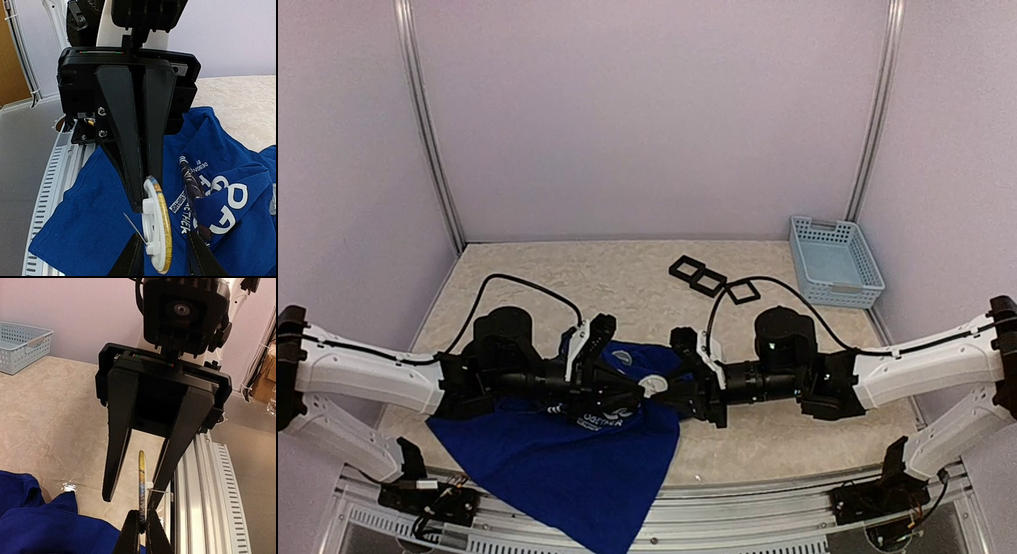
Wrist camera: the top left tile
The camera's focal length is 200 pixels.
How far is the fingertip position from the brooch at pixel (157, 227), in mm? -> roughly 30 millimeters
